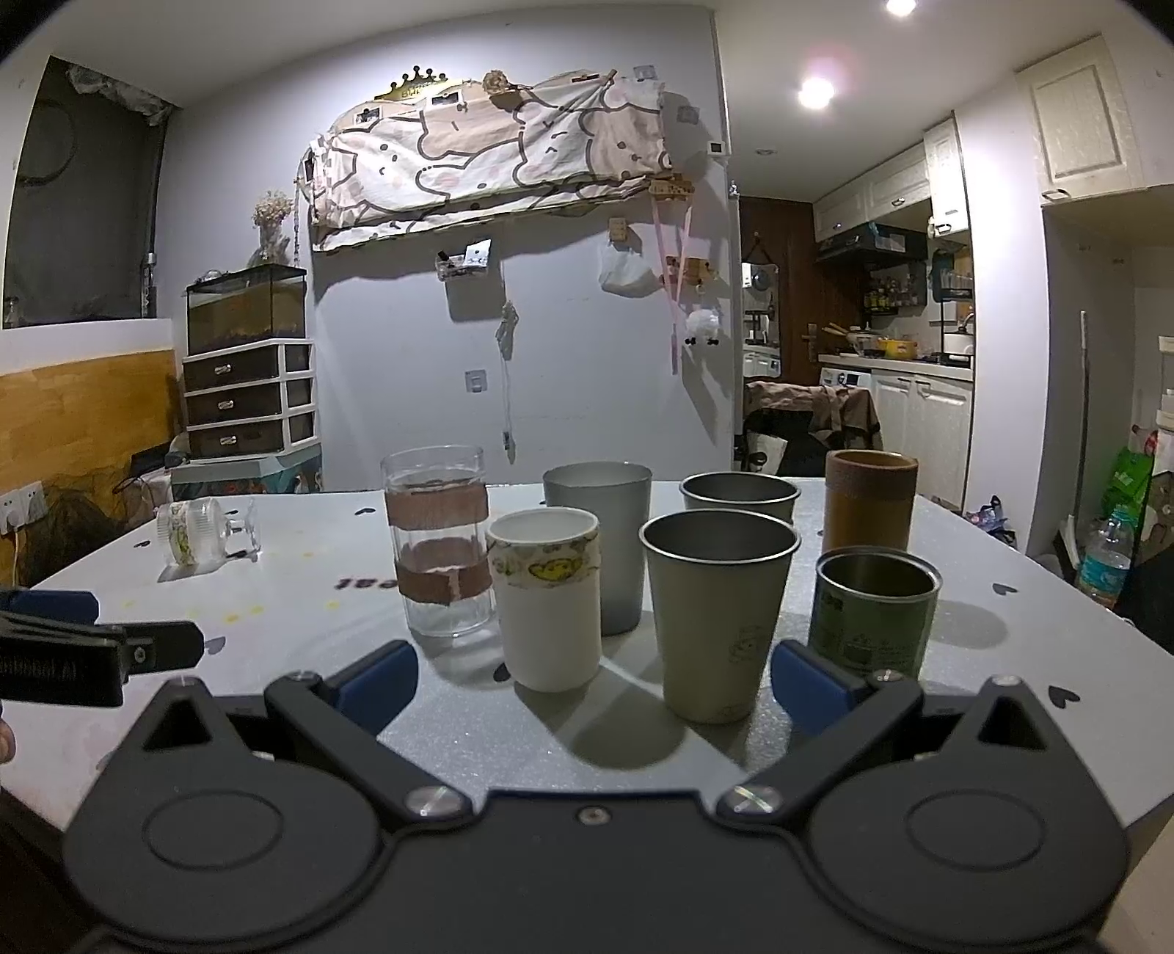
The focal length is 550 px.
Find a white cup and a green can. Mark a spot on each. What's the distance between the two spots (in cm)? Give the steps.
White cup: pixel (544, 555), depth ≈ 26.3 cm
Green can: pixel (874, 607), depth ≈ 23.2 cm
Offset in the image plane ≈ 15.9 cm
Depth offset = 26.3 - 23.2 = 3.1 cm
Distance = √(offset in the image plane² + depth offset²) = √(15.9² + 3.1²) = 16.2 cm
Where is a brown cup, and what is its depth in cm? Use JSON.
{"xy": [870, 485], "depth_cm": 32.8}
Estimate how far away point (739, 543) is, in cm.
28.7
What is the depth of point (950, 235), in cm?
158.2
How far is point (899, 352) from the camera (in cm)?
242.2
